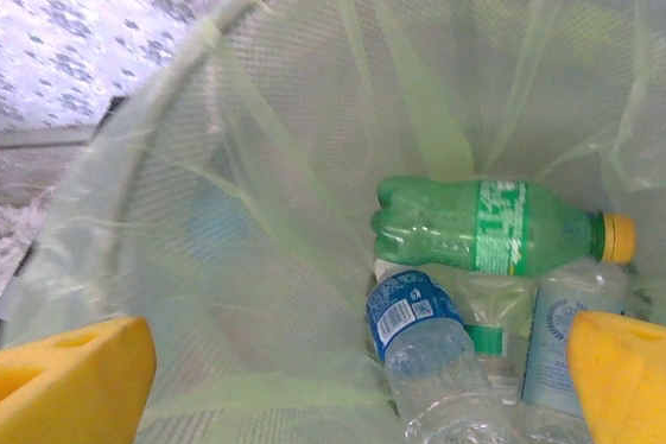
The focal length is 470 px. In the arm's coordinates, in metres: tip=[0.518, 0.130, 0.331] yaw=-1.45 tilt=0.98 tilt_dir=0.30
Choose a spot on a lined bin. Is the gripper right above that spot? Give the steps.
Lined bin: pixel (213, 173)
Going straight down, the gripper lands at: (458, 393)
Offset right in the picture ~ -0.074 m
Offset up in the picture ~ 0.074 m
Picture right, in the arm's axes = (cos(yaw), sin(yaw)) = (cos(-1.45), sin(-1.45)) = (0.121, -0.993)
Picture up, in the arm's axes = (-sin(yaw), cos(yaw)) = (0.993, 0.121)
Move = offset right * picture right + offset up * picture up = -0.074 * (0.121, -0.993) + 0.074 * (0.993, 0.121) = (0.065, 0.082) m
Goal = tip + move = (0.518, 0.130) + (0.065, 0.082) = (0.583, 0.212) m
Length of the move = sqrt(0.065**2 + 0.082**2) = 0.105 m
Lined up (within 0.02 m)? 0.105 >= 0.02, so no
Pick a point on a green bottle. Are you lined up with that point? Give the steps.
Green bottle: pixel (486, 227)
Going straight down, the gripper lands at: (458, 393)
Offset right in the picture ~ 0.031 m
Offset up in the picture ~ 0.088 m
Picture right, in the arm's axes = (cos(yaw), sin(yaw)) = (cos(-1.45), sin(-1.45)) = (0.121, -0.993)
Picture up, in the arm's axes = (-sin(yaw), cos(yaw)) = (0.993, 0.121)
Move = offset right * picture right + offset up * picture up = 0.031 * (0.121, -0.993) + 0.088 * (0.993, 0.121) = (0.091, -0.020) m
Goal = tip + move = (0.518, 0.130) + (0.091, -0.020) = (0.609, 0.110) m
Length of the move = sqrt(0.091**2 + (-0.020)**2) = 0.093 m
Lined up (within 0.02 m)? 0.093 >= 0.02, so no
